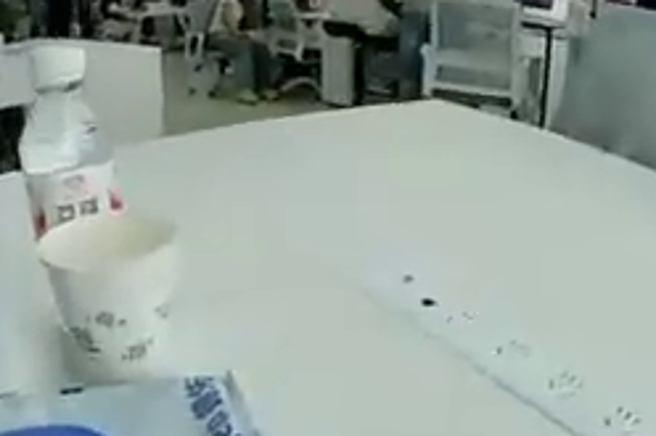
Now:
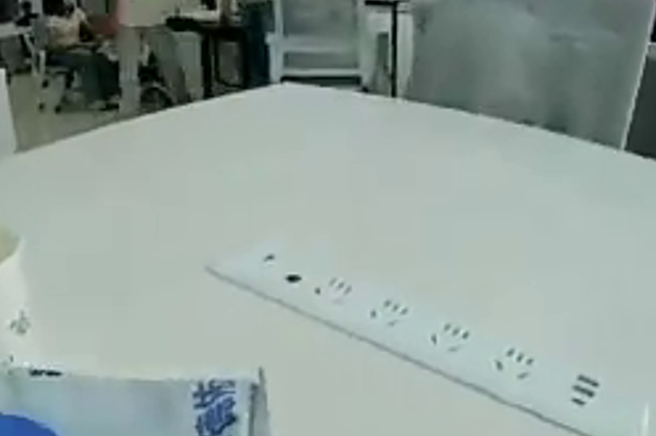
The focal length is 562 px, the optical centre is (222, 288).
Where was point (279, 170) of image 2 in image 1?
[425, 190]
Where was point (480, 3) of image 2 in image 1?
[633, 43]
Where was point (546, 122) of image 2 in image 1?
out of view
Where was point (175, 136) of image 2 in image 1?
[328, 140]
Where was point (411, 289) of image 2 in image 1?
[538, 330]
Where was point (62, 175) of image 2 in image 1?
[212, 165]
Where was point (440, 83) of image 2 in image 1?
[587, 119]
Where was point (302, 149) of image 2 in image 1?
[450, 171]
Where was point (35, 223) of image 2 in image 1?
[183, 209]
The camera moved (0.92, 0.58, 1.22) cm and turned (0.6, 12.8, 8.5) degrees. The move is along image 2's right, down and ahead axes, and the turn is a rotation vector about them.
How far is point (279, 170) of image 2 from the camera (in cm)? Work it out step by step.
Same point in image 1: (425, 190)
Lens distortion: too large to triangulate
Estimated depth ≈ 59.1 cm
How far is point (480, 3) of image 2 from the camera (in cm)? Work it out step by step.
Same point in image 1: (633, 43)
Lens distortion: too large to triangulate
Estimated depth ≈ 84.5 cm
